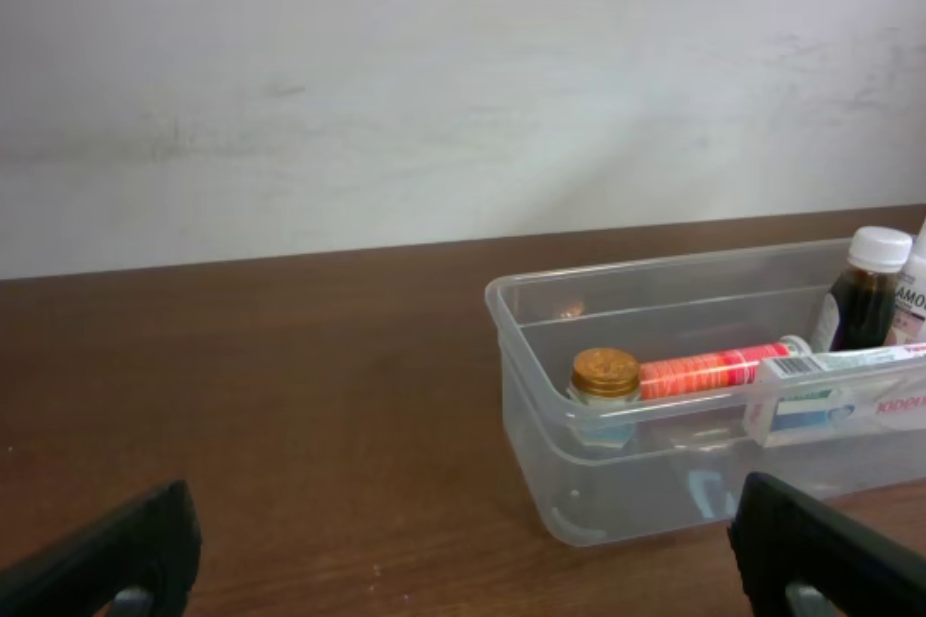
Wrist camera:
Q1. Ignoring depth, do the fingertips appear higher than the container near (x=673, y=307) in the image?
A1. no

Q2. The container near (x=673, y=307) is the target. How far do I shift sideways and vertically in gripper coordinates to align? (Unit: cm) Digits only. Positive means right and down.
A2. (13.1, 8.6)

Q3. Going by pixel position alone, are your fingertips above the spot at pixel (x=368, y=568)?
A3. yes

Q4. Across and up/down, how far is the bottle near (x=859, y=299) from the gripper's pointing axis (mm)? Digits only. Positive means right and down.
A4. (250, 78)

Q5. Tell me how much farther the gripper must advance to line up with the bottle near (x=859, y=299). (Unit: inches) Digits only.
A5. 9.9

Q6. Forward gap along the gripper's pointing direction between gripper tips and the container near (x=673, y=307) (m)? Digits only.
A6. 0.257

